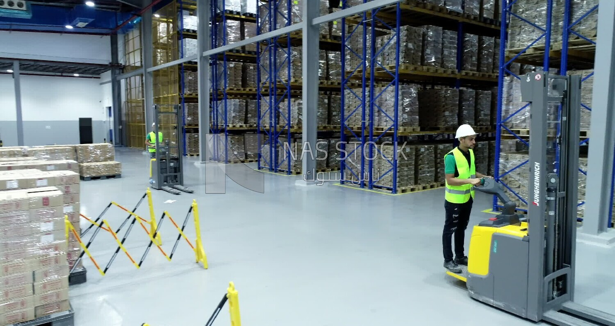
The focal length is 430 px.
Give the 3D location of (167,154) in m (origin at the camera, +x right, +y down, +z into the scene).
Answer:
(-3.51, -0.22, 10.84)

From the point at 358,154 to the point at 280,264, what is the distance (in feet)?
19.0

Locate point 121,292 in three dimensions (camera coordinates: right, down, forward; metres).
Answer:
(-1.94, 1.35, 4.50)

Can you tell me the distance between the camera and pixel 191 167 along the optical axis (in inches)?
602

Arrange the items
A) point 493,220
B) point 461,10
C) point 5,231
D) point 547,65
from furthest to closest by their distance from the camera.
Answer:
point 461,10
point 547,65
point 493,220
point 5,231

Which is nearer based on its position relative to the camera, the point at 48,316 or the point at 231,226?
the point at 48,316

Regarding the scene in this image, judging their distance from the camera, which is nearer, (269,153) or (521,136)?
(521,136)

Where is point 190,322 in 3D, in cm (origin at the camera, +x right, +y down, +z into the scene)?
(-104, 142, 382)

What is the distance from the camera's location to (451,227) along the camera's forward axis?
462cm

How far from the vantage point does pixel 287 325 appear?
3.76 meters

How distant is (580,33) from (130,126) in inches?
952

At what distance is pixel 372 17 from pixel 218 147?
8799mm

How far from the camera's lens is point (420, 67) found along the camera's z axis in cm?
988

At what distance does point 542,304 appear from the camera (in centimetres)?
372

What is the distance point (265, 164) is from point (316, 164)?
2.39 meters

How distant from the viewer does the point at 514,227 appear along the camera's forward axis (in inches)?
158

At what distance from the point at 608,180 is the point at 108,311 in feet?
21.6

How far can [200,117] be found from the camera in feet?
53.6

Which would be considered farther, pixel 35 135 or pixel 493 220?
pixel 35 135

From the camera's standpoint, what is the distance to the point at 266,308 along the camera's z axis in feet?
13.4

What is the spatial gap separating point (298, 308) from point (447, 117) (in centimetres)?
801

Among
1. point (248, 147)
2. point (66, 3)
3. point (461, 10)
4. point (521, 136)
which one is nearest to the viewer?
point (521, 136)

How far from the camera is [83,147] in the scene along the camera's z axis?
44.1 ft
